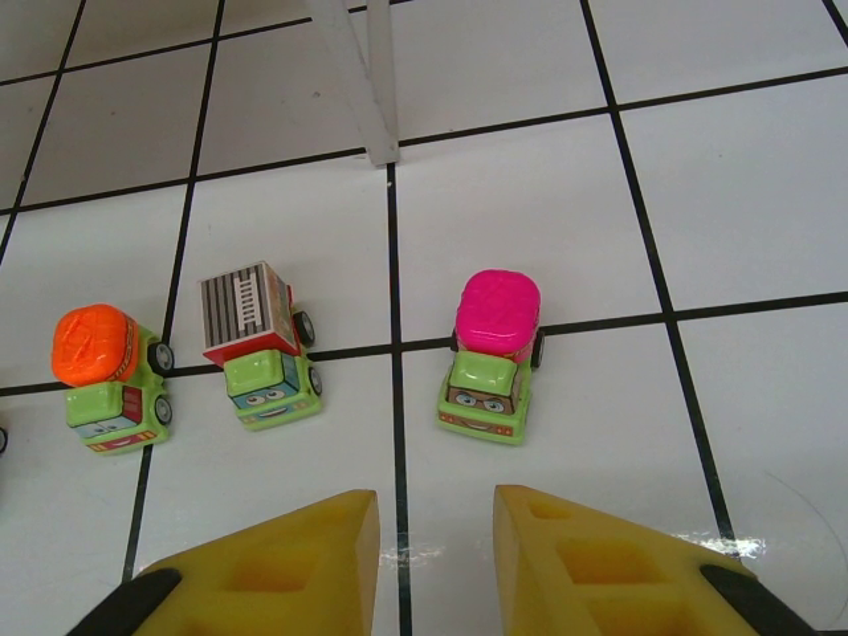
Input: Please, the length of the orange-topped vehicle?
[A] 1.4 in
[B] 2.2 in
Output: B
